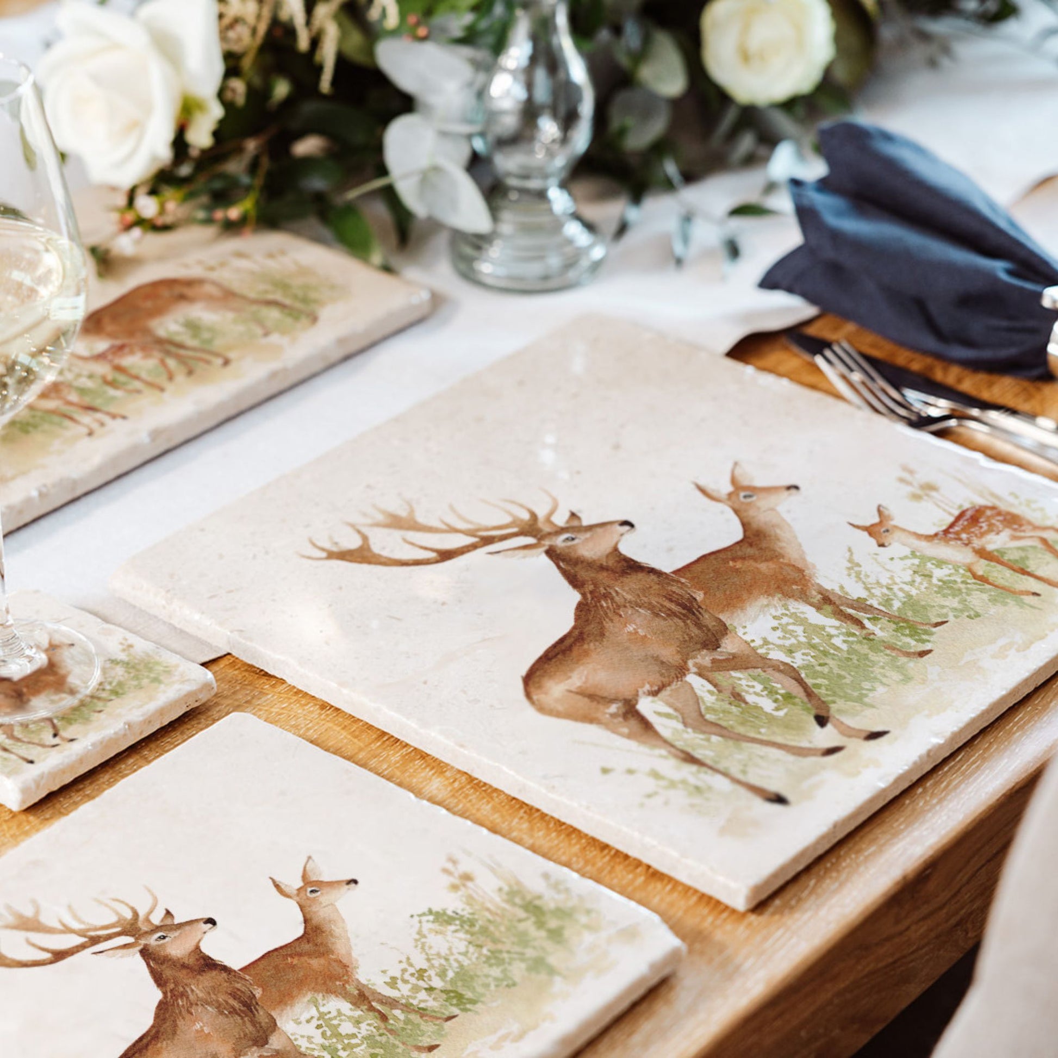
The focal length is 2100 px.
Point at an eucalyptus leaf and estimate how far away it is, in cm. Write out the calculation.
Pixel: (423, 67)
Opposite edges: (374, 55), (473, 78)
Apparent span = √((473 - 374)² + (78 - 55)²) = 102 px
Physical span ≈ 4.6 cm
Depth = focal length × physical span / apparent span = 2100 × 4.6 / 102 = 94.7 cm
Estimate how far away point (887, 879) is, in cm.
64.6
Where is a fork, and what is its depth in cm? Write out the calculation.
Pixel: (876, 391)
Opposite edges: (821, 356), (990, 430)
Apparent span = √((990 - 821)² + (430 - 356)²) = 184 px
Physical span ≈ 7.7 cm
Depth = focal length × physical span / apparent span = 2100 × 7.7 / 184 = 87.9 cm
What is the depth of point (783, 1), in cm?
101.8
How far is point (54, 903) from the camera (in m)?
0.640
